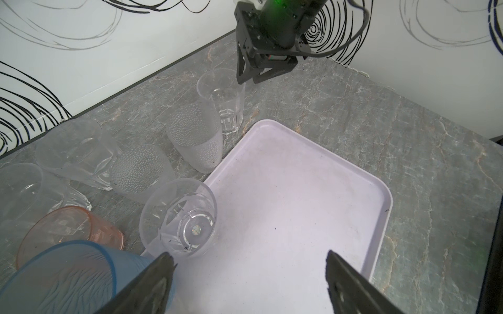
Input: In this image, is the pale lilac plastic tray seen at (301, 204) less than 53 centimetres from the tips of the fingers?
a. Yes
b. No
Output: a
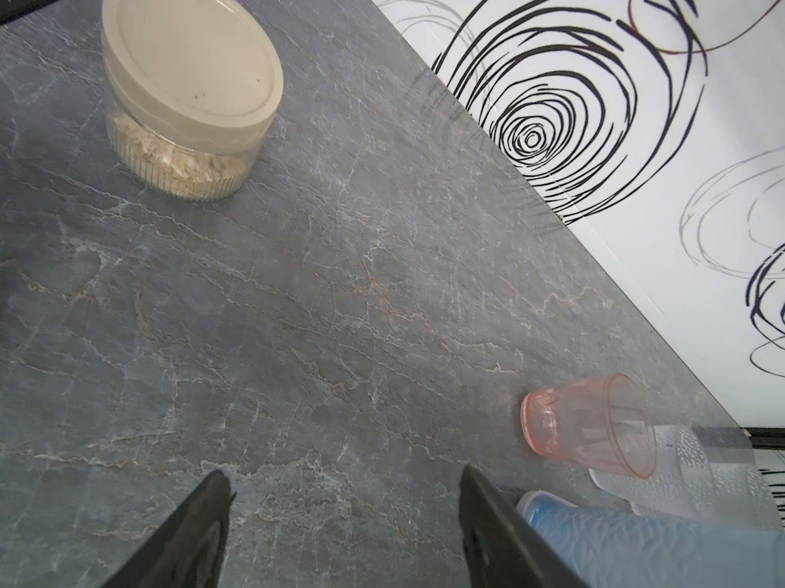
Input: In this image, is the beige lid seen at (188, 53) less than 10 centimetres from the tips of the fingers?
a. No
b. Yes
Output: a
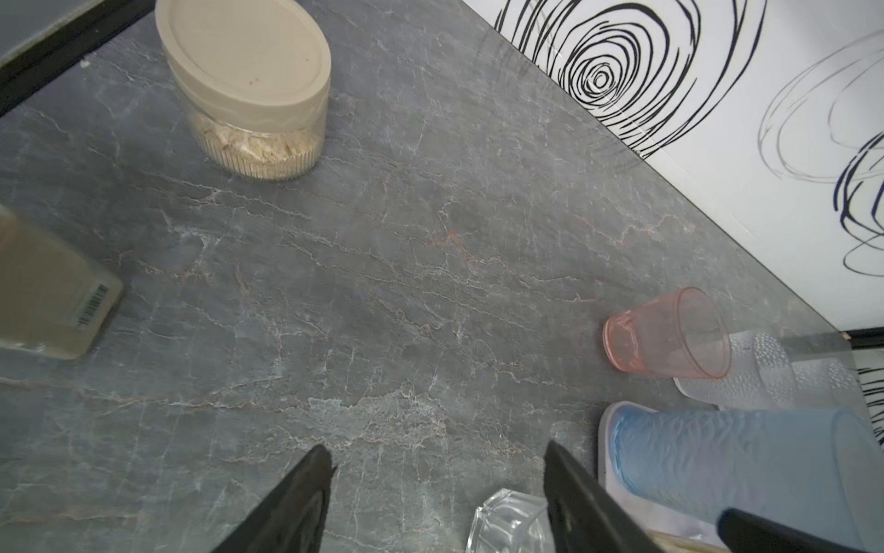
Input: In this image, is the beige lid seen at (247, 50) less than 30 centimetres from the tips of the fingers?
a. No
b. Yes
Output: b
